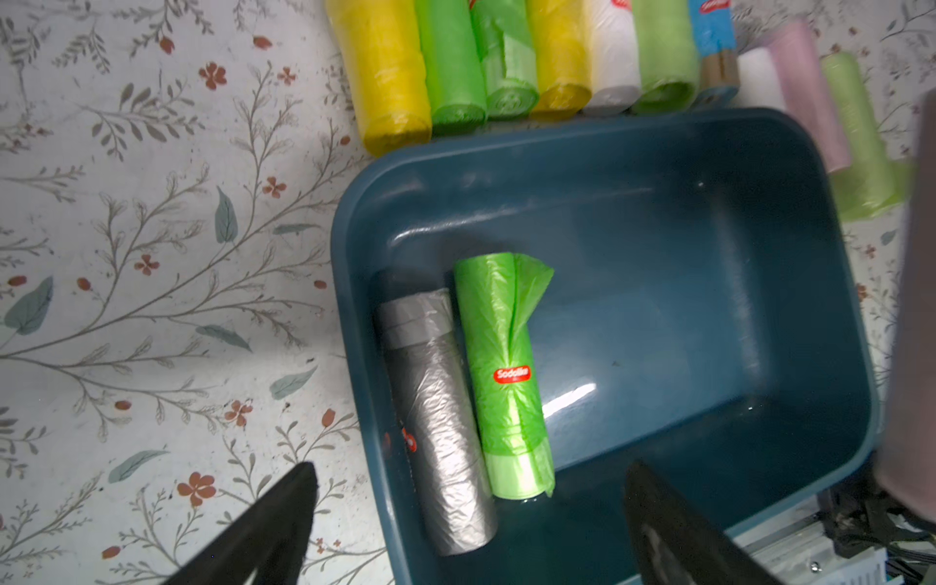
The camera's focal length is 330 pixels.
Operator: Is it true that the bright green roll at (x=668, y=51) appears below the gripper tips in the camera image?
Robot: Nope.
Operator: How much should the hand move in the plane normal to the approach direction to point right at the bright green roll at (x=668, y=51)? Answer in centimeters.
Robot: 15.4 centimeters to the right / 12.8 centimeters up.
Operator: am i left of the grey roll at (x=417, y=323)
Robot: Nope.
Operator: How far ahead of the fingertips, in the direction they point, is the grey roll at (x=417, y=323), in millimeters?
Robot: 103 millimeters.
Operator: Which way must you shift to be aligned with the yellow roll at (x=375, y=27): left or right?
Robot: Left.
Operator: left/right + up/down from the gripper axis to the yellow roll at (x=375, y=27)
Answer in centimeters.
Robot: 5.6 centimeters to the left / 13.2 centimeters up.
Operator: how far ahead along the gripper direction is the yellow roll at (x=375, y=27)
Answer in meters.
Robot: 0.184 meters.
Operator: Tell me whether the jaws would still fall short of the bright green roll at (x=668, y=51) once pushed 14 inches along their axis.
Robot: Nope.
